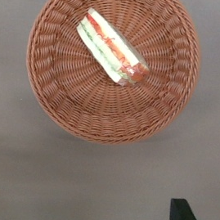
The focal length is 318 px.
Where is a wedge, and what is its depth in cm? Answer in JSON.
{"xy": [111, 47], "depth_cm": 48.4}
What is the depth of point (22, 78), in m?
0.61
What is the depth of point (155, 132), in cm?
56.0
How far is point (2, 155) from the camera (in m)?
0.65
